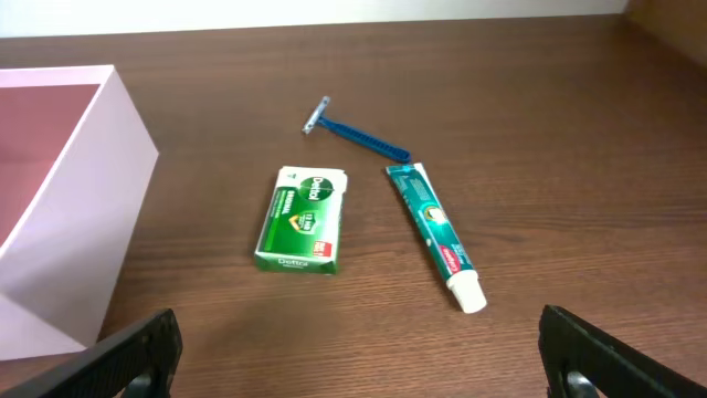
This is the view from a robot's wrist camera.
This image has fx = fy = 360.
<question>To shift a digital zoom from framing the toothpaste tube at pixel (x=409, y=176) to framing the green packet at pixel (x=298, y=242), which horizontal direction must the view pan in the image, right or left?</question>
<answer>left</answer>
<question>If you slide a card upward over the picture from the bottom, which of the blue razor at pixel (x=393, y=153) or the green packet at pixel (x=298, y=242) disappears sooner?</question>
<answer>the green packet</answer>
<question>Reading the photo as a north-up map, which of the blue razor at pixel (x=393, y=153) or the green packet at pixel (x=298, y=242) would you reach first when walking in from its southern edge?</question>
<answer>the green packet</answer>
<question>In standard pixel coordinates, does the green packet at pixel (x=298, y=242) have a smaller x-coordinate than the toothpaste tube at pixel (x=409, y=176)?</question>
<answer>yes</answer>
